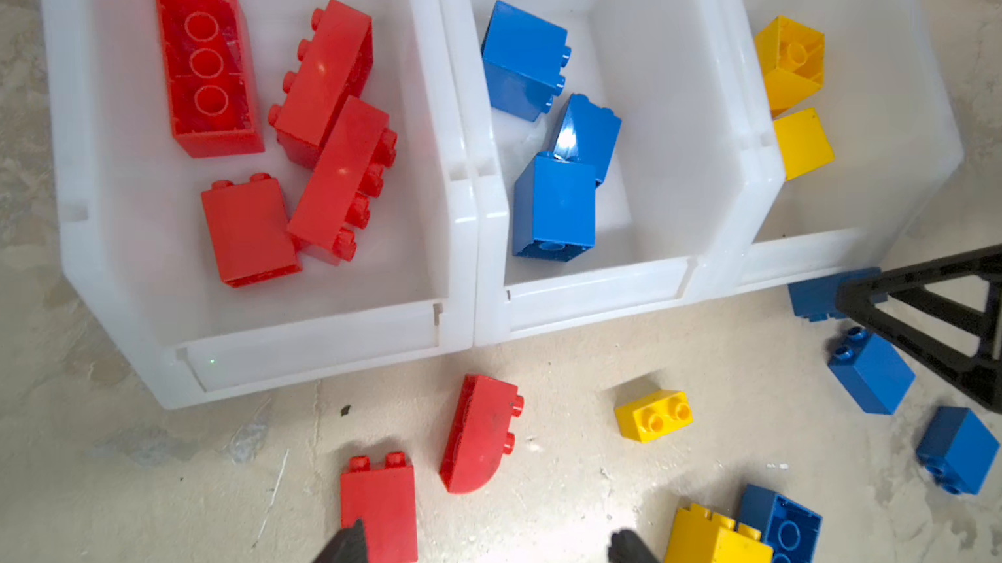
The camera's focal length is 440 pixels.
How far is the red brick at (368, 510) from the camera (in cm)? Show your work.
True span ≈ 3.1 cm
Opposite edges: (341, 512), (415, 509)
Apparent span = √((415 − 341)² + (512 − 509)²) = 74 px
Depth = focal length × true span / apparent span = 440 × 3.1 / 74 = 18.4 cm
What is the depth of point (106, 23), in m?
0.143
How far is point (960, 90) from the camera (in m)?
0.327
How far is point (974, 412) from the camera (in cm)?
29.2
